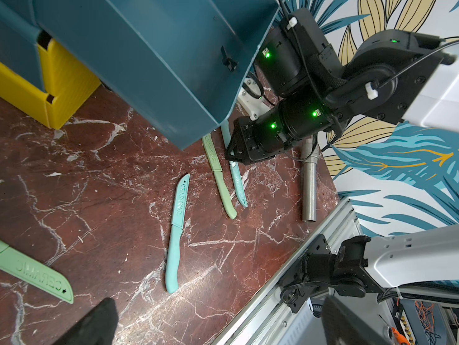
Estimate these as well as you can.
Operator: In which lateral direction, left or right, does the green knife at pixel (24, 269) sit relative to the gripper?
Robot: Left, I think.
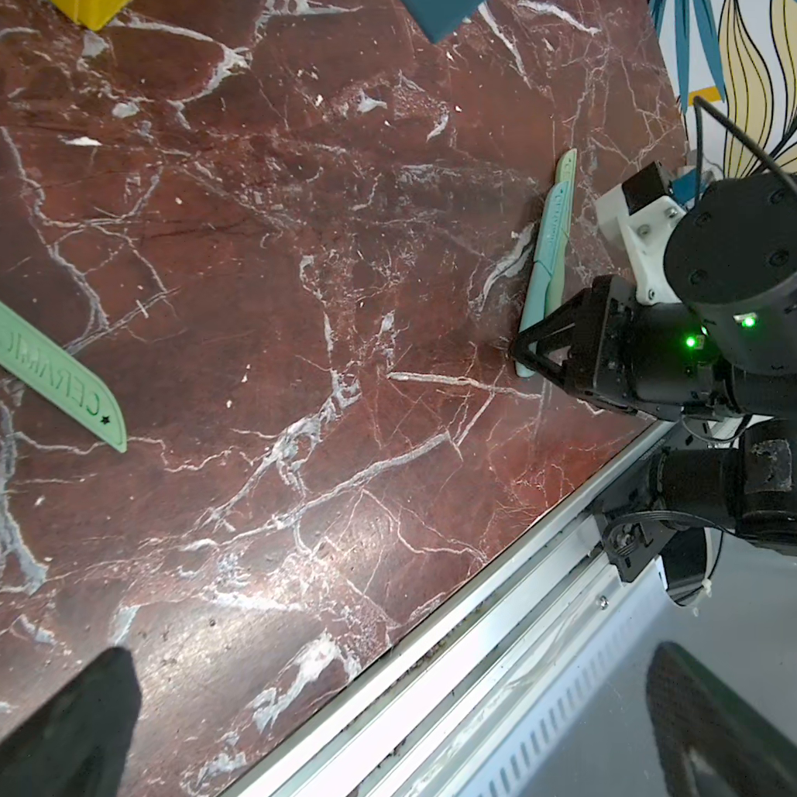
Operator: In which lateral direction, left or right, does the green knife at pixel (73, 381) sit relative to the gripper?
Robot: Left, I think.
